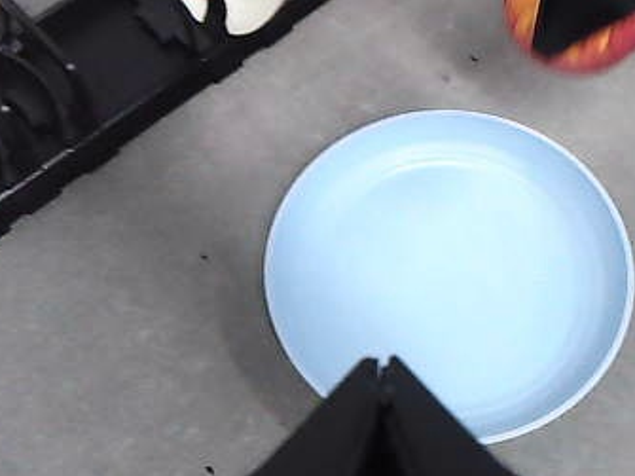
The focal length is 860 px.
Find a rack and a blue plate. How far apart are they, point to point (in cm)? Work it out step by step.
Rack: at (48, 114), depth ~ 53.3 cm
Blue plate: at (448, 243), depth ~ 49.7 cm
Gap in the image plane ~ 25.7 cm
Depth gap = 53.3 - 49.7 = 3.6 cm
Distance = sqrt(gap in the image plane**2 + depth gap**2) = sqrt(25.7**2 + 3.6**2) = 26.0 cm
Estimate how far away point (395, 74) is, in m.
0.562
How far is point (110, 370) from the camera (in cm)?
47.5
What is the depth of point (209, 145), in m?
0.544
